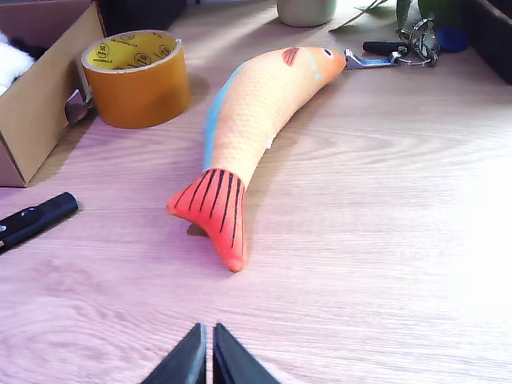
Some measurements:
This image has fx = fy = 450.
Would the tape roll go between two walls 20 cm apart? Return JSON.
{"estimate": true}

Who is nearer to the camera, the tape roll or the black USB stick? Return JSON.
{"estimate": "black USB stick"}

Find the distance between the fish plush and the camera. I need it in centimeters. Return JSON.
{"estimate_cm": 30.5}

